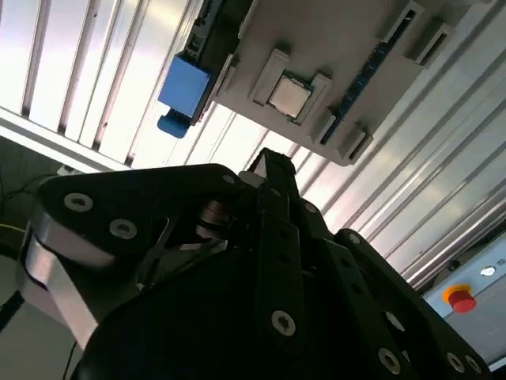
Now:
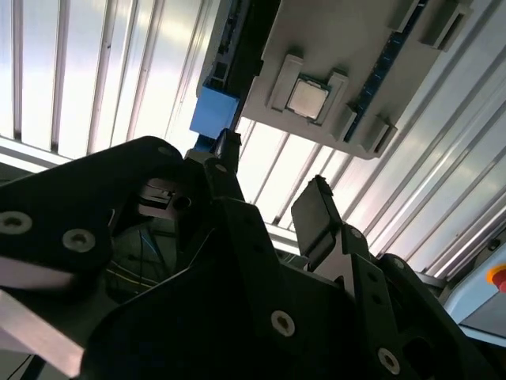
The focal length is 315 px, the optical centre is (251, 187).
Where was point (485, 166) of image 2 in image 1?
[453, 188]
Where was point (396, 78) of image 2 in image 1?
[378, 89]
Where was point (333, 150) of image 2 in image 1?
[309, 152]
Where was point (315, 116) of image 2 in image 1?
[295, 115]
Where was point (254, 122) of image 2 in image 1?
[235, 113]
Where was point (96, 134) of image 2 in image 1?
[71, 104]
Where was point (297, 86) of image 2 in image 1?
[281, 83]
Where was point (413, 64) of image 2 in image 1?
[395, 77]
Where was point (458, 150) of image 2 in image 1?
[428, 170]
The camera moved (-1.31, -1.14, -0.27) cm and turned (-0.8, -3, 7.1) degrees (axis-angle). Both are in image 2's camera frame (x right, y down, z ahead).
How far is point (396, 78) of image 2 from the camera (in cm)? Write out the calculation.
Match in image 1: (378, 89)
Lens distortion: small
Corrected for the turn = (378, 89) rotated by (0.8, 3, -7.1) degrees = (384, 66)
Disparity in x = 384 − 396 = -12 px
Pixels from centre = 384 − 251 = 133 px
Depth = (focal length × move right − pixels from centre × move ahead) / disparity = (315 × (-1.31) − 133 × (-0.27)) / (-12) = (-412.65 − (-35.91)) / (-12) = -376.74 / (-12) = 31.4 cm
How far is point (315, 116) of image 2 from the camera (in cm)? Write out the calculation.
Match in image 1: (295, 115)
Lens distortion: small
Corrected for the turn = (295, 115) rotated by (0.8, 3, -7.1) degrees = (302, 104)
Disparity in x = 302 − 315 = -13 px
Pixels from centre = 302 − 251 = 51 px
Depth = (focal length × move right − pixels from centre × move ahead) / disparity = (315 × (-1.31) − 51 × (-0.27)) / (-13) = (-412.65 − (-13.77)) / (-13) = -398.88 / (-13) = 30.7 cm
